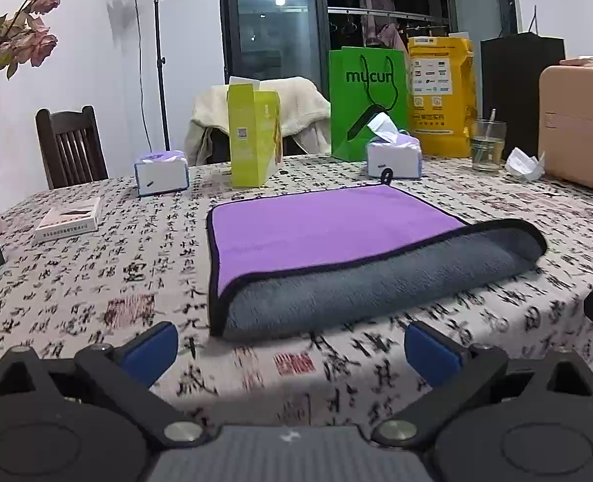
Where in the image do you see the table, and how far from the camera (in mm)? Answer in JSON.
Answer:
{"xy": [97, 295], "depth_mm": 298}

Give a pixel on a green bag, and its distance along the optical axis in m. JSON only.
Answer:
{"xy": [368, 99], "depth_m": 0.794}

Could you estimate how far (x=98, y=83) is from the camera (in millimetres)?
1365

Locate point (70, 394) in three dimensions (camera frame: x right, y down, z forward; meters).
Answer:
(-0.062, 0.043, 0.081)

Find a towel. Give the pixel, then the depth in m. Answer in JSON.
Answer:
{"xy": [343, 241], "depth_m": 0.375}

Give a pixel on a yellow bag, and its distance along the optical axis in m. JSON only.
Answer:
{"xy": [441, 97], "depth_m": 0.808}

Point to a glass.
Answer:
(488,141)

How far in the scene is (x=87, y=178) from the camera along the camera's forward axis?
115.4cm

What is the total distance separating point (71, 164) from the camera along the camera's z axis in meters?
1.04

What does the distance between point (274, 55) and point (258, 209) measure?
2030 mm

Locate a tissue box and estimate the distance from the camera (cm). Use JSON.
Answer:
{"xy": [394, 156], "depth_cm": 63.2}

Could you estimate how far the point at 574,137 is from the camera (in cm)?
53.4

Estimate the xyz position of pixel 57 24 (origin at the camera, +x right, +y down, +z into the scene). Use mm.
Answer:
(-824, -746, 898)

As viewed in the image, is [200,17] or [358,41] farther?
[358,41]

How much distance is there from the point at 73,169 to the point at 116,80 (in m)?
0.83

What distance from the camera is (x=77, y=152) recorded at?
1.09 metres

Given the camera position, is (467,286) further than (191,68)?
No

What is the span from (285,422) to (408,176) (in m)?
0.53

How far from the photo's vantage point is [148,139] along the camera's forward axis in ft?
6.12

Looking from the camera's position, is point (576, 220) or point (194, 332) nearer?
point (194, 332)

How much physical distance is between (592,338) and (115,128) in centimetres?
188.2

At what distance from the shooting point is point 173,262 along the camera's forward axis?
35.9 centimetres

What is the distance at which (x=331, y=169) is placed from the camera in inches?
29.83
